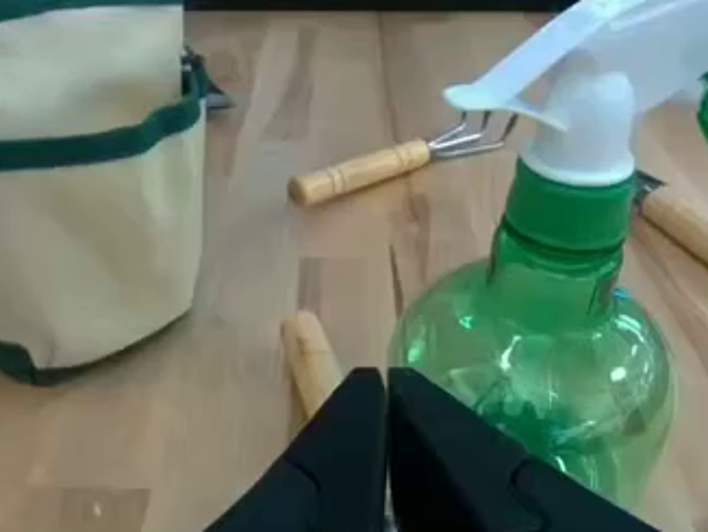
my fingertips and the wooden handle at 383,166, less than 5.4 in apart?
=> No.
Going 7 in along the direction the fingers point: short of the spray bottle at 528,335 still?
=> No.
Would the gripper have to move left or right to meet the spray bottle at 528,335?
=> right
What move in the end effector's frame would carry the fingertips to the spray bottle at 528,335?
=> Right by 1.7 in, then down by 0.9 in, then forward by 3.0 in.
